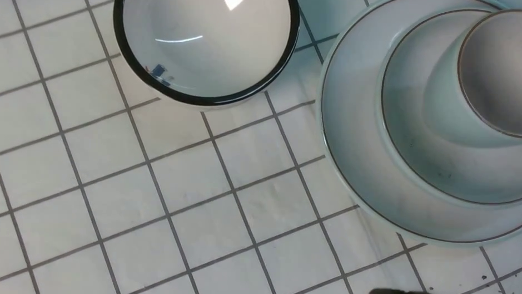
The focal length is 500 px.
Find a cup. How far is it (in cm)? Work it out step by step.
Location: (496, 93)
Edges: (496, 12), (496, 146)
Size in pixels = 146 - 12 = 134 px
Physical size ~ 7.2 cm
Distance from the camera = focal length * physical size / size in pixels = 500 * 7.2 / 134 = 26.9 cm
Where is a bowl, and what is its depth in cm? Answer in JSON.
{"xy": [207, 39], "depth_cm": 33.4}
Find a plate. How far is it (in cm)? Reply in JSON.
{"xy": [424, 217], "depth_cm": 33.0}
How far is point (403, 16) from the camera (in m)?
0.350
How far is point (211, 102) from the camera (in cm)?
29.3
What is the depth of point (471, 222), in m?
0.330
